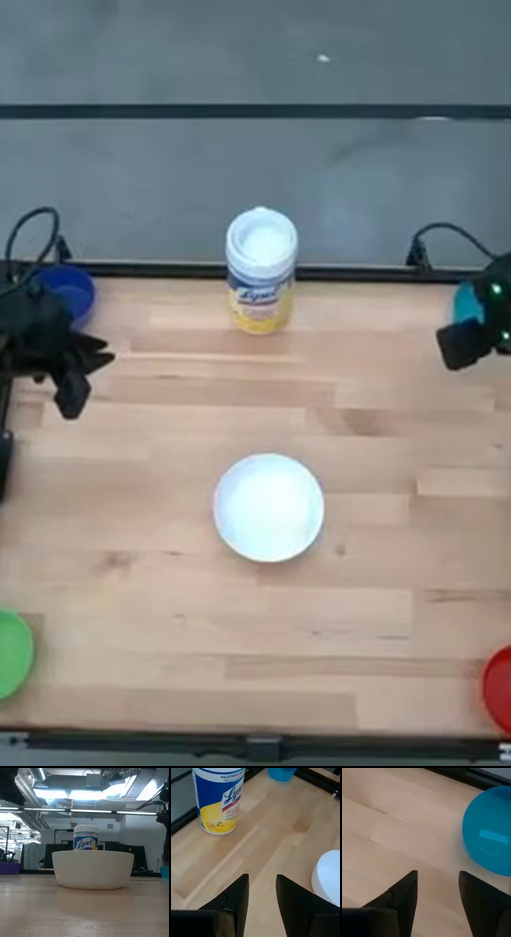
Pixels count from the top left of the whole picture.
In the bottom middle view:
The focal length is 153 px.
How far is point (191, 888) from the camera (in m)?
0.32
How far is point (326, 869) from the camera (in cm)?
39.0
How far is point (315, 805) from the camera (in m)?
0.57
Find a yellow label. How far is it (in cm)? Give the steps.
Pixel: (212, 816)
Opposite edges: (200, 816), (236, 817)
Span in pixels = √((236 - 200)² + (817 - 816)²) = 36 px
True span ≈ 9.1 cm
Depth = focal length · true span / span in pixels = 153 · 9.1 / 36 = 38.7 cm
